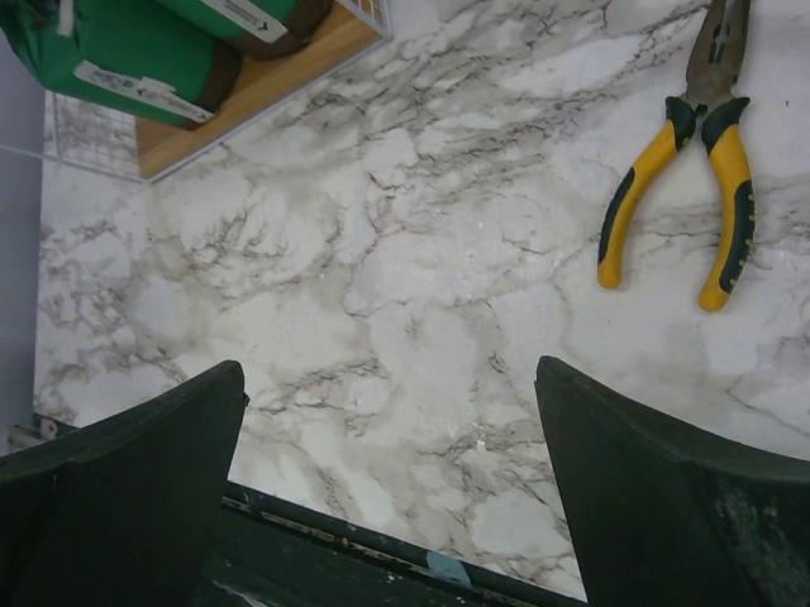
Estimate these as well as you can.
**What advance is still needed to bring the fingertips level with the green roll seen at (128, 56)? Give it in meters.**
0.270 m

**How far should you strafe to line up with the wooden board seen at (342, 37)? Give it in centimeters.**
left by 3.8 cm

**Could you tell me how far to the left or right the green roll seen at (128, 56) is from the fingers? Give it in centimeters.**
left by 18.5 cm

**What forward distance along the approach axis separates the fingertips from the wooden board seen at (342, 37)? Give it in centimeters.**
28.6 cm

